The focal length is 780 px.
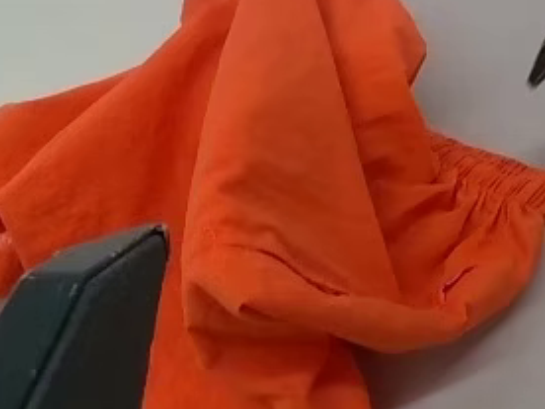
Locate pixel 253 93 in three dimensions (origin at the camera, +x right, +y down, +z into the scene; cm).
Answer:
(-0.6, -4.1, 29.0)

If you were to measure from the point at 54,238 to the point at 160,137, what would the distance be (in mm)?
59

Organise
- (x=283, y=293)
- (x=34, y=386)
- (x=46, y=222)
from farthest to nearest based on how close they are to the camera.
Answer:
(x=46, y=222) → (x=283, y=293) → (x=34, y=386)

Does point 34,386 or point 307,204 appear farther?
point 307,204

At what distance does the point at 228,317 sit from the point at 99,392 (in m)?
0.15

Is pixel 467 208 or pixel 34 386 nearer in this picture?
pixel 34 386

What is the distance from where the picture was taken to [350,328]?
24.1 centimetres

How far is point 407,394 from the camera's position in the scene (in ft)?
0.94

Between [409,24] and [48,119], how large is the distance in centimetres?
18.3

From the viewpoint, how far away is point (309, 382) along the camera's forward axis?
24.5 cm

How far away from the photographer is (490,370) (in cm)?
28.3

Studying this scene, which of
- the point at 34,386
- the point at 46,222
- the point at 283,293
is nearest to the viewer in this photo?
the point at 34,386

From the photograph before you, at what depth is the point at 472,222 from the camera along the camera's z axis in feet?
1.07

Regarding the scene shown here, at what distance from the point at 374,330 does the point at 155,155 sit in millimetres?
134

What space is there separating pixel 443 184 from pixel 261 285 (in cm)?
13.8

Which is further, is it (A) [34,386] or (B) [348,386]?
(B) [348,386]

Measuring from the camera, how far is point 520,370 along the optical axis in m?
0.28

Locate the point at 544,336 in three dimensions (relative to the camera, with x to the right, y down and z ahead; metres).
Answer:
(0.103, 0.050, 0.288)

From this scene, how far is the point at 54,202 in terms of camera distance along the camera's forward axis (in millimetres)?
322

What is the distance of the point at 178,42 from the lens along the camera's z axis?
13.45 inches

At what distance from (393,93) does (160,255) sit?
25.4 centimetres

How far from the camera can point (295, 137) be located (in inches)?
11.32

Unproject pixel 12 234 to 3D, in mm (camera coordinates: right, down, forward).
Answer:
(-101, 12, 318)
